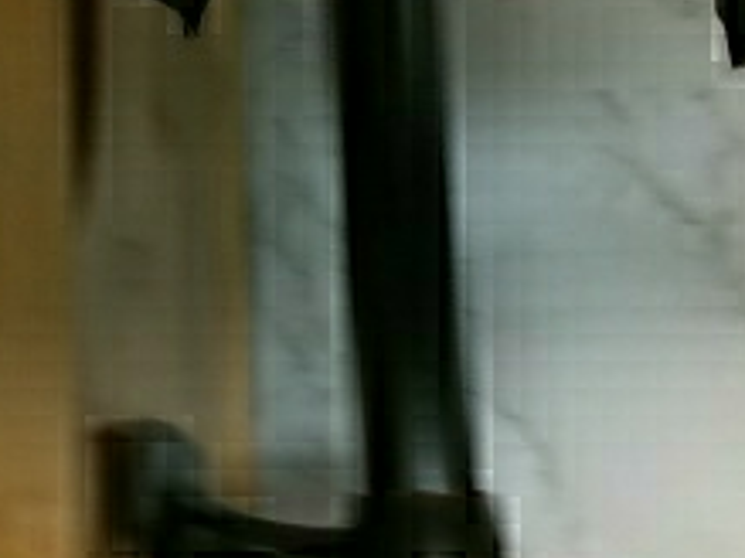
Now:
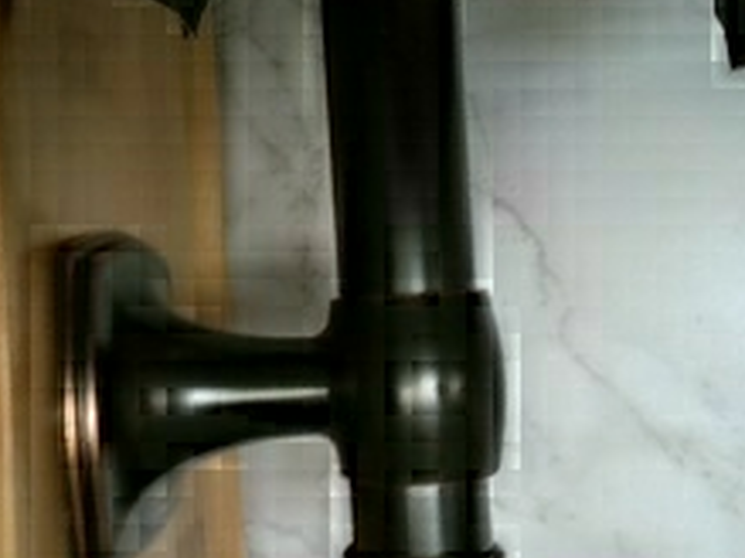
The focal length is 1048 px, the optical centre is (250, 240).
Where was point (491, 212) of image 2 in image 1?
[499, 420]
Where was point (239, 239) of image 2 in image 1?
[266, 431]
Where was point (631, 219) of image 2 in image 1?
[631, 433]
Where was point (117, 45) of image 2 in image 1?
[165, 255]
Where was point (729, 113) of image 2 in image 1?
[720, 339]
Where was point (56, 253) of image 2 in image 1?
[106, 443]
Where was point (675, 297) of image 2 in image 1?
[675, 511]
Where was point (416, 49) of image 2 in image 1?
[433, 274]
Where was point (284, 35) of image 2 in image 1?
[309, 249]
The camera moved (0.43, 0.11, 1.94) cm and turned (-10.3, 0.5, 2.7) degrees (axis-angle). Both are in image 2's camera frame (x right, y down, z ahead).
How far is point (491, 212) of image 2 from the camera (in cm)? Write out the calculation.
Same point in image 1: (499, 420)
Lens distortion: small
Without the rotation = (499, 420) rotated by (10.3, -0.5, -2.7) degrees = (490, 218)
Disparity in y = 218 − 212 = 6 px, too small to triangulate
Depth by eye ≈ 24.3 cm
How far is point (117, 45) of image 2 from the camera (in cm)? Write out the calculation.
Same point in image 1: (165, 255)
Lens distortion: small
Without the rotation = (165, 255) rotated by (10.3, -0.5, -2.7) degrees = (151, 69)
Disparity in x = 151 − 117 = 34 px
Pixels from centre = 151 − 250 = -99 px
Depth = (focal length × move right − pixels from centre × move ahead) / disparity = (1048 × 0.43 − (-99) × 1.94) / 34 = (450.64 − (-192.06)) / 34 = 642.7 / 34 = 18.9 cm
